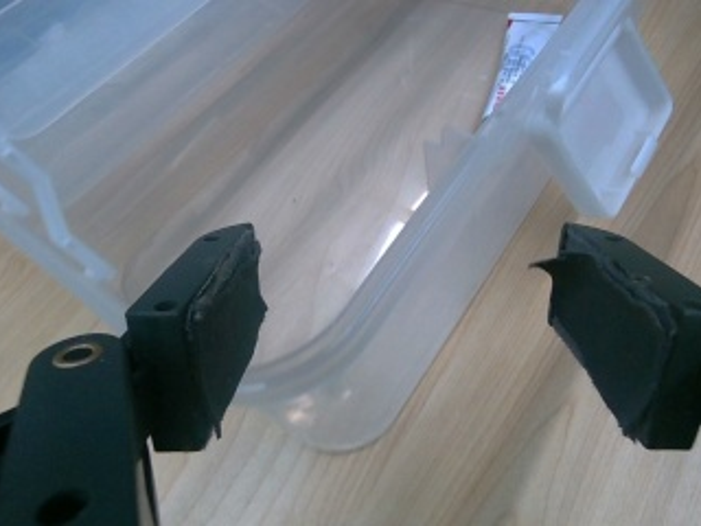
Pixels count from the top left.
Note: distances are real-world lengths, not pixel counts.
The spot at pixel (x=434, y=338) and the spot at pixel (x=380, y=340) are 25 mm apart.
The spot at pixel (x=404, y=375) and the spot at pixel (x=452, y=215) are 88 mm apart.
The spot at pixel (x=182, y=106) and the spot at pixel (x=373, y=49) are 139 mm apart.
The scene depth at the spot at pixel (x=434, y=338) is 210 mm.
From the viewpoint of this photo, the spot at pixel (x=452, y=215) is 244 mm away.
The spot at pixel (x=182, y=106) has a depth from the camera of 337 mm.
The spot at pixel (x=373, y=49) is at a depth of 334 mm.
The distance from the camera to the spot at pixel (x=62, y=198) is 309 mm.
